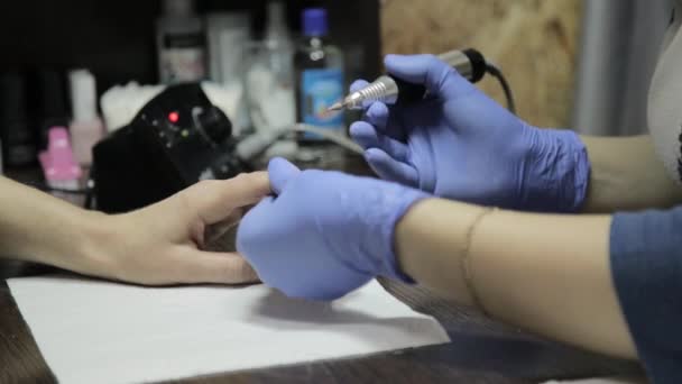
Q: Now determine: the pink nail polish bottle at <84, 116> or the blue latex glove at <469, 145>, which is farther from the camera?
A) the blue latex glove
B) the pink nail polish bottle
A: B) the pink nail polish bottle
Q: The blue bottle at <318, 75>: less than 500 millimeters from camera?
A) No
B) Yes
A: A) No
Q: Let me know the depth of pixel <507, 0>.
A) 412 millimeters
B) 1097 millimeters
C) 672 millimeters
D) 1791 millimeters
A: B) 1097 millimeters
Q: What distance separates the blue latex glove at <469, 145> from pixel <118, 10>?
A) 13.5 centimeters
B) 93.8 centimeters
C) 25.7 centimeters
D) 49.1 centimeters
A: D) 49.1 centimeters
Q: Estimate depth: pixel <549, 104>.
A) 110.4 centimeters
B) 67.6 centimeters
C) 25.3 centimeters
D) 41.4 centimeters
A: A) 110.4 centimeters
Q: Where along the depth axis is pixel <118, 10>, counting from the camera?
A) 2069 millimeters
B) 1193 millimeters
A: B) 1193 millimeters
